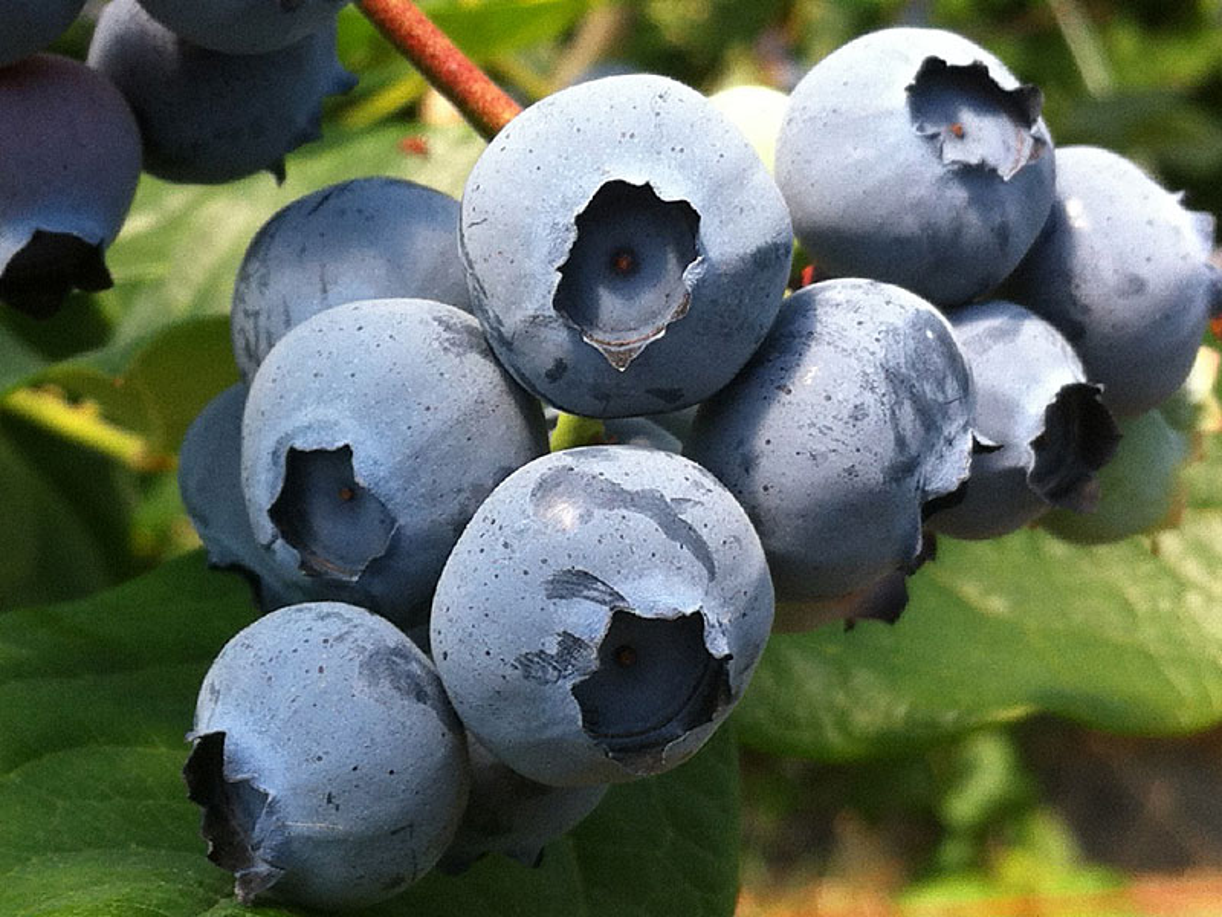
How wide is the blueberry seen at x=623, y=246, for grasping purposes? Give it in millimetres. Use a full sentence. The blueberry seen at x=623, y=246 is roughly 16 millimeters across.
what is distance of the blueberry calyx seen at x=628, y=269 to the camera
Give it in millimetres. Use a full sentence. The range from the camera to the blueberry calyx seen at x=628, y=269 is 115 millimeters.
